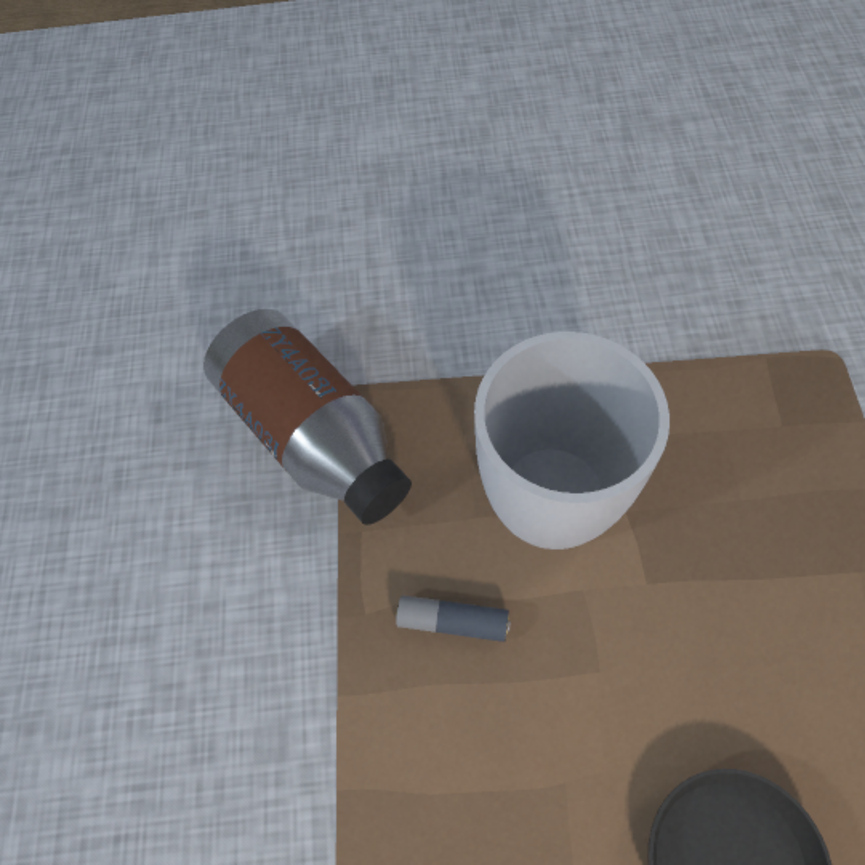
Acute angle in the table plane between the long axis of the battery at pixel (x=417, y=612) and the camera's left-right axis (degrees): 9 deg
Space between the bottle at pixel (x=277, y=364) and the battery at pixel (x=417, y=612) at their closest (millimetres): 36 millimetres
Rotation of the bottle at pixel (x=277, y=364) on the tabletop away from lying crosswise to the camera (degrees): 49 deg
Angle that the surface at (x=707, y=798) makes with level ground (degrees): 0 deg
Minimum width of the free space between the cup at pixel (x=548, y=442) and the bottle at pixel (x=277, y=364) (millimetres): 34 millimetres
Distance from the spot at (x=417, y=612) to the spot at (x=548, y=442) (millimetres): 106 millimetres
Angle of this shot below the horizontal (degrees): 63 deg
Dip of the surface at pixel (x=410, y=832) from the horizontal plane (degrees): 0 deg
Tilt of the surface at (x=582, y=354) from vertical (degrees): 0 deg
